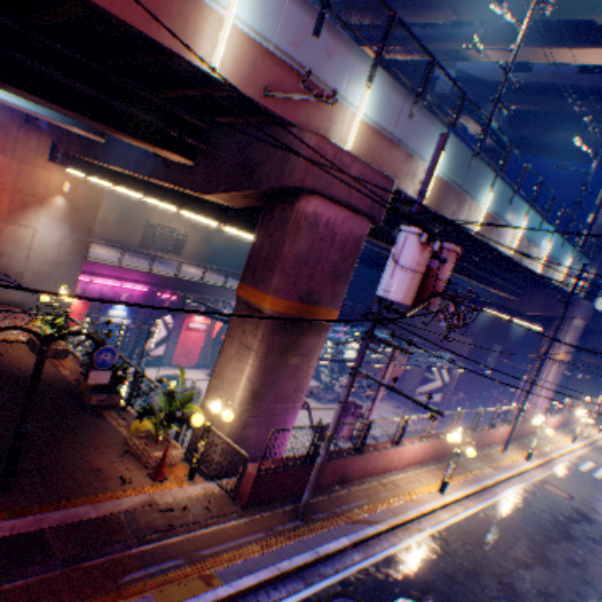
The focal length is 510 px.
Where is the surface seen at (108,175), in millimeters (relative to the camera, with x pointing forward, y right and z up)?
(20656, -8008, 5137)

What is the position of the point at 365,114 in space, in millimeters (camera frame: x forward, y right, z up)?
(14674, 1726, 5204)

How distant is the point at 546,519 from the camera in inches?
797

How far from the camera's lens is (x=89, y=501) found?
1032 centimetres

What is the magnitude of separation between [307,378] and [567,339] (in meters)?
29.7

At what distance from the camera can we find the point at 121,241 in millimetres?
56116

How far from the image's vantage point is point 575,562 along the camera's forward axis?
17.3 metres

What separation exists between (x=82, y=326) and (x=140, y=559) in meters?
10.2

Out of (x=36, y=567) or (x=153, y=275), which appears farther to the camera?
(x=153, y=275)

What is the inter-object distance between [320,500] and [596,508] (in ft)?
52.6

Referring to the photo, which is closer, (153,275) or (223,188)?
(223,188)

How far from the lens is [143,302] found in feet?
118

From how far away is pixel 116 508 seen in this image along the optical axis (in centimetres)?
1038

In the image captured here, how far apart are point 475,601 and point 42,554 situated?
33.6 ft

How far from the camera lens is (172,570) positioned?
959cm

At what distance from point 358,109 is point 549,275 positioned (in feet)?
75.5

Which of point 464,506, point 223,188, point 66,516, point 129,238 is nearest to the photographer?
point 66,516

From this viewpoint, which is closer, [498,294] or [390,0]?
[390,0]

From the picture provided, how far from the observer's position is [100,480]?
11.2m

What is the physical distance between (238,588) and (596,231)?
1471 inches

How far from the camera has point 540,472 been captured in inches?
1034

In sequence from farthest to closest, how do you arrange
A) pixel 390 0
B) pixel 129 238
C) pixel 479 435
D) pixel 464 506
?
pixel 129 238 → pixel 390 0 → pixel 479 435 → pixel 464 506

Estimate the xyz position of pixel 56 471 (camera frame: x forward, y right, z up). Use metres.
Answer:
(10.95, -5.45, -3.79)
